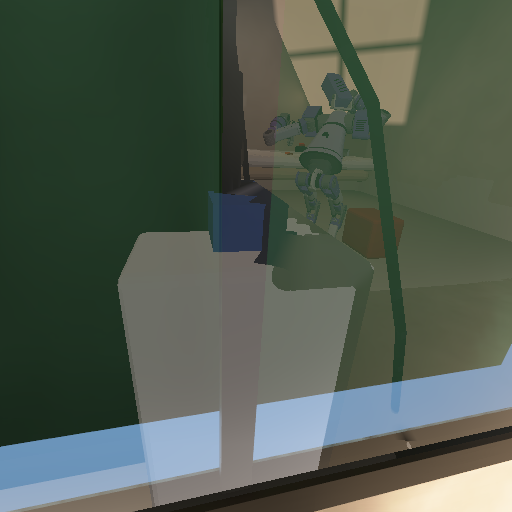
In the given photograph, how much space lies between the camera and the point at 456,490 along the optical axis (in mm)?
516

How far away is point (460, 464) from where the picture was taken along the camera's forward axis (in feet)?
1.366

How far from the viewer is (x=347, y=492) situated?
1.229 ft

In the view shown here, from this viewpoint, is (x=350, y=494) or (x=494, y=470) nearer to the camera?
(x=350, y=494)

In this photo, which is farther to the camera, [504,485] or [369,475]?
[504,485]

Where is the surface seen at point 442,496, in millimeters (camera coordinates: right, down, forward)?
(337, 435, 512)

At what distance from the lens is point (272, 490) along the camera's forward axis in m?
0.343

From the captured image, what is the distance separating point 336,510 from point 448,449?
0.198 meters

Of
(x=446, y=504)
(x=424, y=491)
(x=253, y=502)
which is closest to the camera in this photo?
(x=253, y=502)

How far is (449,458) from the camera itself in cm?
40.1

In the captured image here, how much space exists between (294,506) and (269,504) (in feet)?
0.127

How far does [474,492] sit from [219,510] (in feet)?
1.729

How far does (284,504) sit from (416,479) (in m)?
0.201

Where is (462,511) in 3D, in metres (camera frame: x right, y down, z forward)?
(0.409, 0.506, 0.561)

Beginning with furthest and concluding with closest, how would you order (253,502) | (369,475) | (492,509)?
(492,509), (369,475), (253,502)

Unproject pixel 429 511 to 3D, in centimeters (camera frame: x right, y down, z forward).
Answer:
(32.2, 47.4, 52.5)

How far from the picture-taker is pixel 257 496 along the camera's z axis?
1.103 ft

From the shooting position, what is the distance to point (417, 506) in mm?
505

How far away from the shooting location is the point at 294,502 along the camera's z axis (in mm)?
355

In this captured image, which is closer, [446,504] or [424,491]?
[424,491]

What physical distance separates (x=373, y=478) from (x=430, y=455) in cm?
8.9

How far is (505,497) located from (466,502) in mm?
114

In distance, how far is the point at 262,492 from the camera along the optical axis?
34.0 cm
